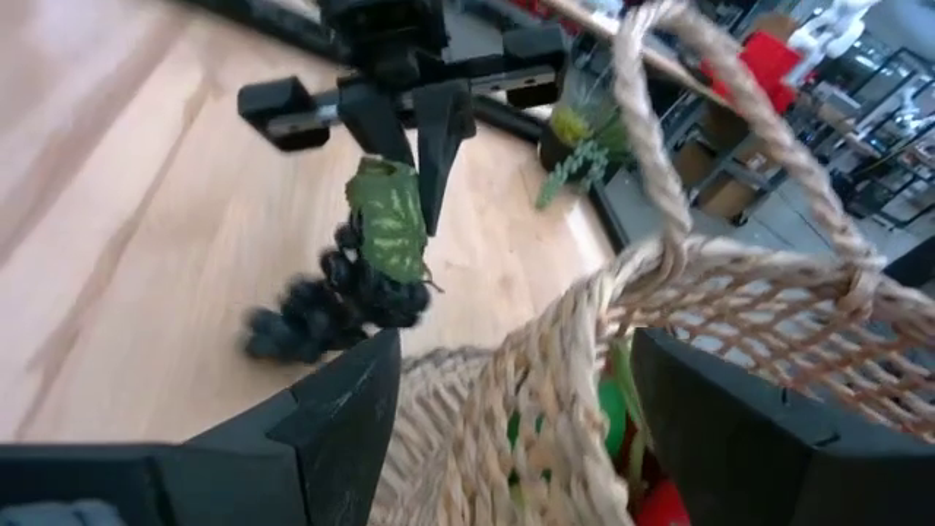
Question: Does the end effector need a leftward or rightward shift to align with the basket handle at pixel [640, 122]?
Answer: right

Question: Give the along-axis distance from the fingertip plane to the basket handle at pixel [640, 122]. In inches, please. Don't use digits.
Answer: four inches

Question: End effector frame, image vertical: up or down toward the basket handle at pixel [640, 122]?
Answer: up

